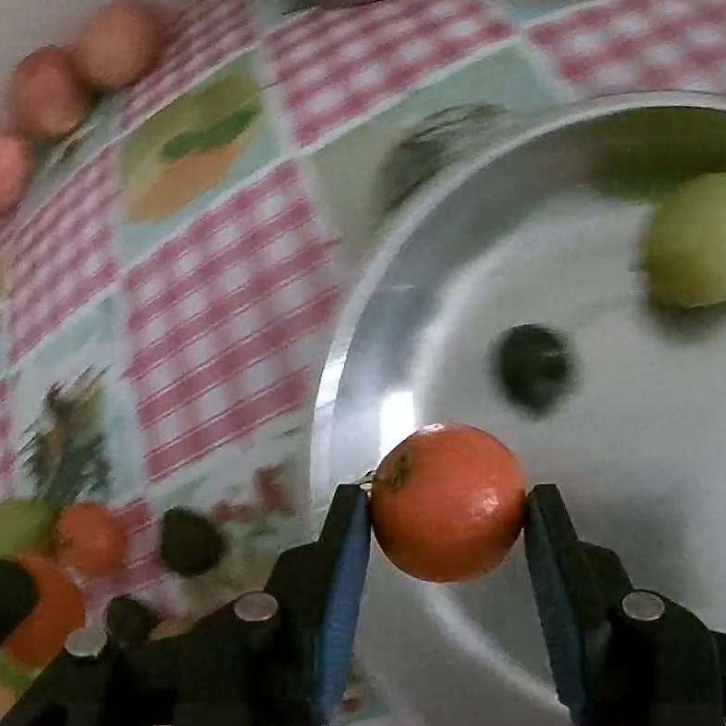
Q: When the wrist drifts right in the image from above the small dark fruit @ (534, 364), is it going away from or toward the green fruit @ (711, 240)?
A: Toward.
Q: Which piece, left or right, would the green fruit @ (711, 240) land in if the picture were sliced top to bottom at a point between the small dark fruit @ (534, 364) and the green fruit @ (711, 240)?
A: Right.
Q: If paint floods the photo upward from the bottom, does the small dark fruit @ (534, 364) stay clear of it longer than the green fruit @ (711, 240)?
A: No.
